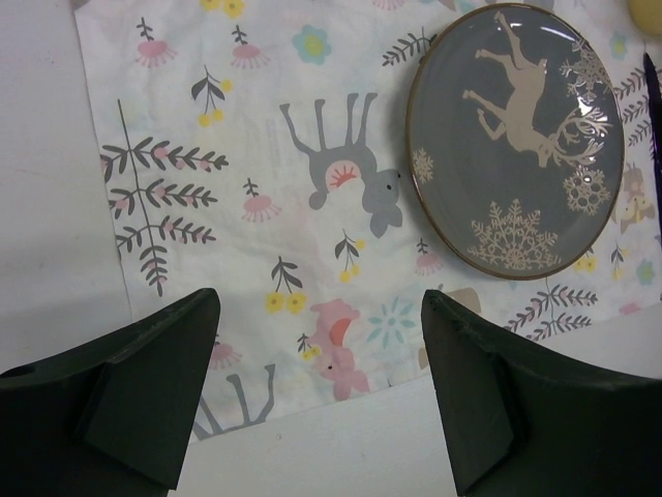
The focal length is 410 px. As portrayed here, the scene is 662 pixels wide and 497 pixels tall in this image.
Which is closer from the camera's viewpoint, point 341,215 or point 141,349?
point 141,349

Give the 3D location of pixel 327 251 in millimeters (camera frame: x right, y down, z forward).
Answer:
(-5, -2, 279)

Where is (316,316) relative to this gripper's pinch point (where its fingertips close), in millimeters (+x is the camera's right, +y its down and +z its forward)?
(-7, 27, 131)

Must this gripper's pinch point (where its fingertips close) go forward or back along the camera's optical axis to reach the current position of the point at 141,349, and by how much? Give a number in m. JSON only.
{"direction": "back", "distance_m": 0.057}

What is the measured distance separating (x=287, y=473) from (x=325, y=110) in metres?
0.25

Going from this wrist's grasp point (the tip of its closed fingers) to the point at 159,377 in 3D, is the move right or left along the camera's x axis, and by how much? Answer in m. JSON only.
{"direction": "left", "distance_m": 0.039}

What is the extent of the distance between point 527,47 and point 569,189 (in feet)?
0.40

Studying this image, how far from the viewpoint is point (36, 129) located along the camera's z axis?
22.6 cm

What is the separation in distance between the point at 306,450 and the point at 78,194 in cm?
22.3

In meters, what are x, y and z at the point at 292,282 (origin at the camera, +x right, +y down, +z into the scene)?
(-0.028, 0.019, 0.273)

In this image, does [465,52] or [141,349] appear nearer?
[141,349]

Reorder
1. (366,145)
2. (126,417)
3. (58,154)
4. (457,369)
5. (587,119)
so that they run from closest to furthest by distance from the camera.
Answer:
(126,417), (457,369), (58,154), (366,145), (587,119)

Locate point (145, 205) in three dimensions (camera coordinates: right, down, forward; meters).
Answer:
(-0.115, -0.029, 0.245)

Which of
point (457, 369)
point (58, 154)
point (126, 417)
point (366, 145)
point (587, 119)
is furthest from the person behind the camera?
point (587, 119)

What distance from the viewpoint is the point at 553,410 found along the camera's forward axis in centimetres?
6.0

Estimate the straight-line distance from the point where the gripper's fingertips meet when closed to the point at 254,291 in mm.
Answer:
126

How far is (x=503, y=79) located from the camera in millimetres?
316

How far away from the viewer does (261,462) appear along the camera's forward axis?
0.28 metres

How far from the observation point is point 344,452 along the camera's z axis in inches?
11.59

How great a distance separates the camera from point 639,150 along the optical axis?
0.38m

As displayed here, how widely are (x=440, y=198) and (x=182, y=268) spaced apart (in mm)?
185

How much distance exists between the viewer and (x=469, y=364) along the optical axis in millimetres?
98

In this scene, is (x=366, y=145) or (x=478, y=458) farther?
(x=366, y=145)

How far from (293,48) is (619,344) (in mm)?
390

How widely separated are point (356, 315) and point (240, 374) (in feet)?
0.29

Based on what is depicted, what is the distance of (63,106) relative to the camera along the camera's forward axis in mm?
230

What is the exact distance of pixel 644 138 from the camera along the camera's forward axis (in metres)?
0.38
